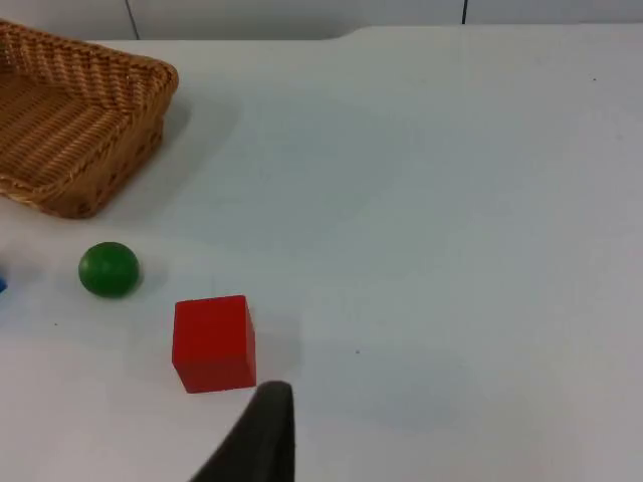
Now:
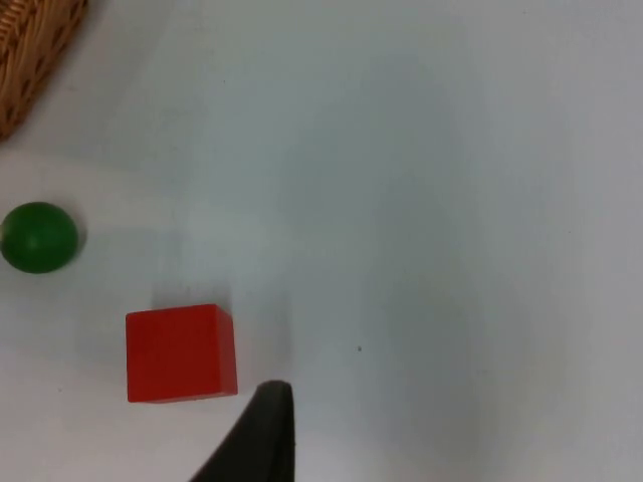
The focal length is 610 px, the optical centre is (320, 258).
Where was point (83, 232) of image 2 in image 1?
[142, 275]
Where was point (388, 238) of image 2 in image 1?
[380, 276]
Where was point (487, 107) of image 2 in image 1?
[452, 194]
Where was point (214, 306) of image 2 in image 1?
[245, 298]
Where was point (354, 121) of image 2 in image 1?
[352, 203]
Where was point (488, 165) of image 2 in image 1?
[455, 229]
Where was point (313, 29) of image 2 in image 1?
[322, 151]
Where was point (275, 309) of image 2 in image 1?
[290, 326]
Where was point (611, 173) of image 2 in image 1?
[550, 233]
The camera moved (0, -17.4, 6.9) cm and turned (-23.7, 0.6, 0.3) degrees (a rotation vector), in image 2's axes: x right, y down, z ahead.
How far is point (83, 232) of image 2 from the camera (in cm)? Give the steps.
Match in image 1: (142, 275)
Lens distortion: small
Corrected for the turn = (142, 275) rotated by (23.7, -0.6, -0.3) degrees = (120, 11)
Parallax in y = 11 - 232 = -221 px
Pixels from centre = 11 - 258 = -247 px
Depth = (focal length * move down - pixels from centre * move ahead) / parallax = (610 * (-17.4) - (-247) * 6.9) / (-221) = (-10614 - (-1704.3)) / (-221) = -8909.7 / (-221) = 40.3 cm
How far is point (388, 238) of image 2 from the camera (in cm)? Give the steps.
Match in image 1: (380, 276)
Lens distortion: small
Corrected for the turn = (380, 276) rotated by (23.7, -0.6, -0.3) degrees = (377, 11)
Parallax in y = 11 - 238 = -227 px
Pixels from centre = 11 - 258 = -247 px
Depth = (focal length * move down - pixels from centre * move ahead) / parallax = (610 * (-17.4) - (-247) * 6.9) / (-227) = (-10614 - (-1704.3)) / (-227) = -8909.7 / (-227) = 39.2 cm
